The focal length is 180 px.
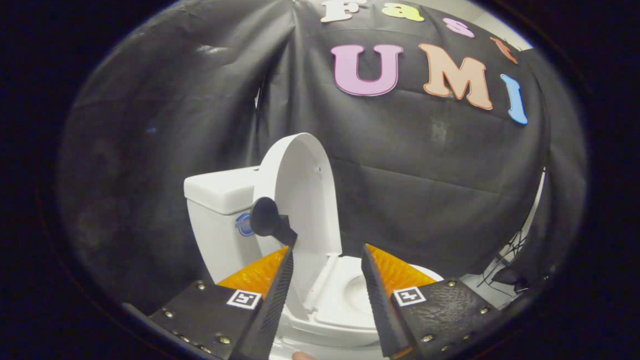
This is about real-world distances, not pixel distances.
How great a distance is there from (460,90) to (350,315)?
99.5cm

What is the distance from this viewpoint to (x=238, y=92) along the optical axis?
0.529 meters

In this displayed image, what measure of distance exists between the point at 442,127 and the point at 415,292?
74.8 cm

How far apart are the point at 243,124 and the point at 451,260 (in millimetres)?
1160

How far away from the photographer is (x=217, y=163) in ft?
1.734

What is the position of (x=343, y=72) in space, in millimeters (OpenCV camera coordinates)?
(99, -551, 668)

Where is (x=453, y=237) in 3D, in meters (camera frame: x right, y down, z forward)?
(0.606, 0.304, 0.616)

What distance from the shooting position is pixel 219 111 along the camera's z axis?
1.628ft

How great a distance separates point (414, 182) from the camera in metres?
0.656

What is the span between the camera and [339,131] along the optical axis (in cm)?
72.5

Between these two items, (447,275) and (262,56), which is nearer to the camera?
(262,56)

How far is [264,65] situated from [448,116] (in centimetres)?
78.5

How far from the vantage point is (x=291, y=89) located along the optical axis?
69.7 centimetres

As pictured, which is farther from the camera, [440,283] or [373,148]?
[373,148]

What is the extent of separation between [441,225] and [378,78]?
0.781 m

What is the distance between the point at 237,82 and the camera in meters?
0.512

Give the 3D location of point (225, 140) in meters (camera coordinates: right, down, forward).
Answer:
(-0.319, -0.151, 0.539)

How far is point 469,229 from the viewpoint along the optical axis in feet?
1.910

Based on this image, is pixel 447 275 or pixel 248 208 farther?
pixel 447 275

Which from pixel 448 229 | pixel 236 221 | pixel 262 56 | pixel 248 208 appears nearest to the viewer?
pixel 236 221

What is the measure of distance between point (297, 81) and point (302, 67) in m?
0.101

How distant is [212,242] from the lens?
22.4cm

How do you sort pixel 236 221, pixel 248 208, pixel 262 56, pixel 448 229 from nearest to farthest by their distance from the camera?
pixel 236 221 < pixel 248 208 < pixel 262 56 < pixel 448 229
